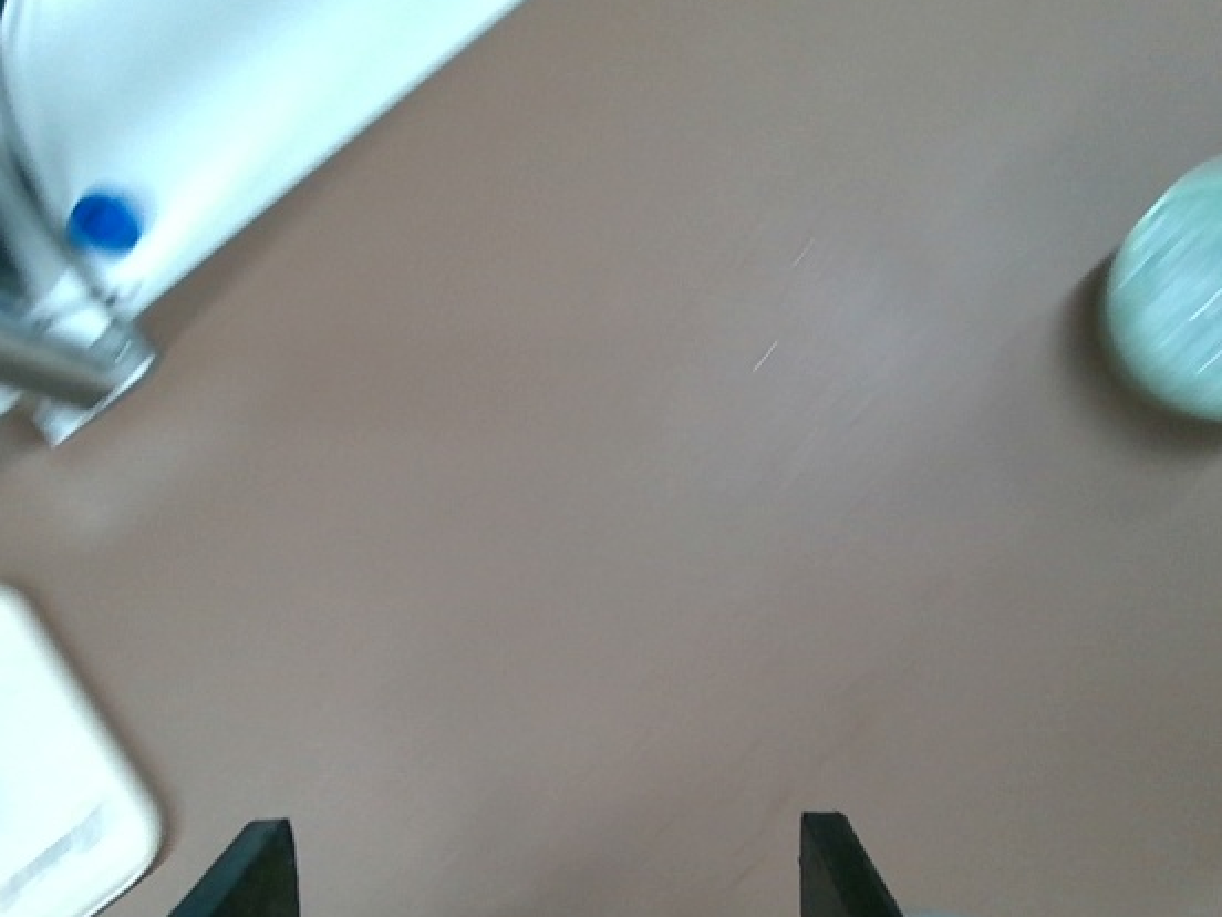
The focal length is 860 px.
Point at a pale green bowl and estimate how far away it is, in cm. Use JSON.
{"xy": [1209, 273], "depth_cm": 48.5}
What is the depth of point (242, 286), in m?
0.56
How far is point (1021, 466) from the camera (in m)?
0.51
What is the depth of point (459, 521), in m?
0.54
